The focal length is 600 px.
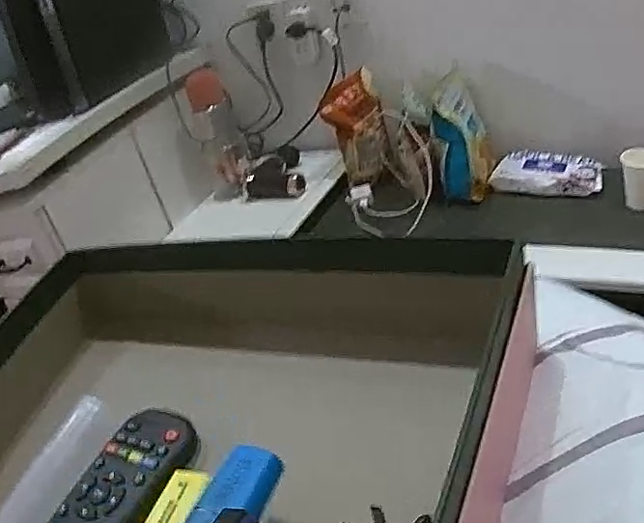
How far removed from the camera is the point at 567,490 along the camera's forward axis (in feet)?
0.614

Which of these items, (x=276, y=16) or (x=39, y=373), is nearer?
(x=39, y=373)

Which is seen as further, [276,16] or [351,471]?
[276,16]

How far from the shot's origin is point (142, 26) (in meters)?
1.121

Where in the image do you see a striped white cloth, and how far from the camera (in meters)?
(636, 477), 0.181 meters

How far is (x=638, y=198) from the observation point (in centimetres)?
86.9

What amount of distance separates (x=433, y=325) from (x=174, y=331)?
156 mm

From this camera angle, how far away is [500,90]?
3.370 feet

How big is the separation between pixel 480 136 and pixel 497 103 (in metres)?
0.080

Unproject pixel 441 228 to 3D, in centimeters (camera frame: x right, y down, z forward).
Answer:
(19.4, -5.6, 96.5)

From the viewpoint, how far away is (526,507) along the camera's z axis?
188mm

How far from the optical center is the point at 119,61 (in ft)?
3.541

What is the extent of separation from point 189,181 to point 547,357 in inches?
42.44

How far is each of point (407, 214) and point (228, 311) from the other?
29.45 inches

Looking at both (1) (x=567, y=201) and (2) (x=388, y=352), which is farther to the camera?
(1) (x=567, y=201)

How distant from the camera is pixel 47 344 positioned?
342mm

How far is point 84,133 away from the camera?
38.42 inches

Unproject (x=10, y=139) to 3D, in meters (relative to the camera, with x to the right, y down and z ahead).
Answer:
(-0.661, -0.275, 1.113)
